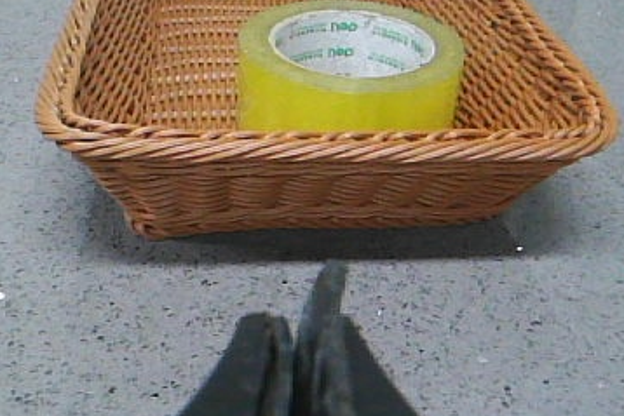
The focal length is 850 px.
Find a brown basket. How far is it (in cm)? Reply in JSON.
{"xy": [138, 94], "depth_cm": 46.0}
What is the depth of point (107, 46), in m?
0.45
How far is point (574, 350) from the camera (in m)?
0.34
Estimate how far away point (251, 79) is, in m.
0.40
